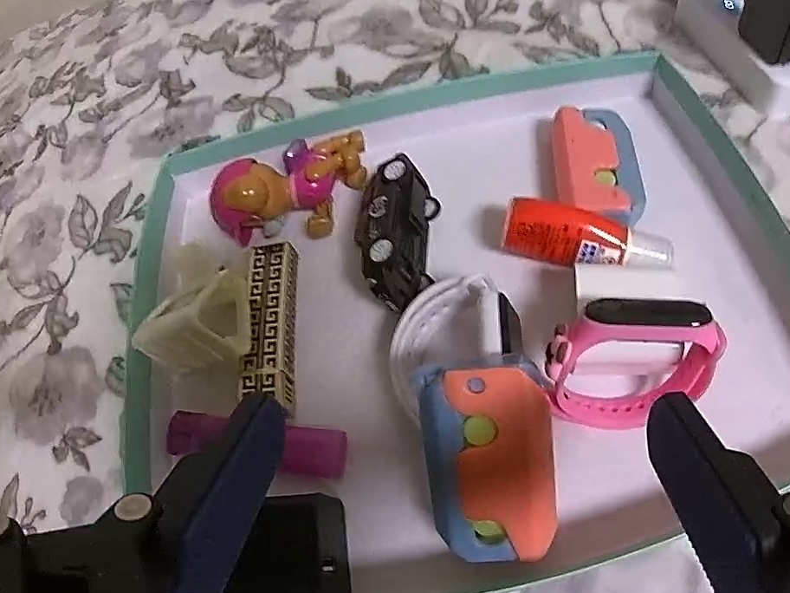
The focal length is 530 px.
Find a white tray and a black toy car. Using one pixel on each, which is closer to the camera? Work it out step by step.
White tray: at (789, 397), depth ≈ 19.1 cm
Black toy car: at (399, 205), depth ≈ 22.6 cm
Comparison: 19.1 < 22.6
Answer: white tray
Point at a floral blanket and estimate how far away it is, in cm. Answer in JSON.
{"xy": [178, 65], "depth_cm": 35.9}
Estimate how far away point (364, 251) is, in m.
0.213
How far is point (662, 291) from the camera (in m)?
0.194
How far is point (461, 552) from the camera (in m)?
0.157
